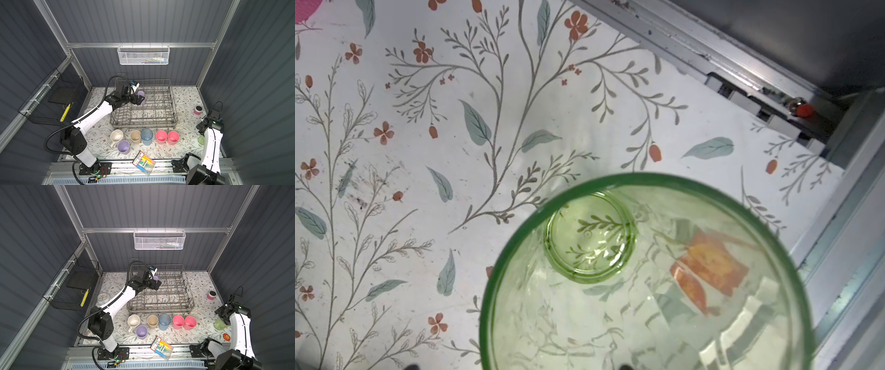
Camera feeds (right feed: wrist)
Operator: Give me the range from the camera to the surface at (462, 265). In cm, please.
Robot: About 21.9 cm.
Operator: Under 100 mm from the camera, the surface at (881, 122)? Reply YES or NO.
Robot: NO.
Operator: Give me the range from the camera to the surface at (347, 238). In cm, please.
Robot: About 20.8 cm.
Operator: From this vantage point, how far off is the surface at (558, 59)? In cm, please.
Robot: About 21.7 cm.
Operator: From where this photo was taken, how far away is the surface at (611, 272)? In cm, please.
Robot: About 22.2 cm.
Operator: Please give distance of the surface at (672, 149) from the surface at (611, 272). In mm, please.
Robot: About 84 mm.
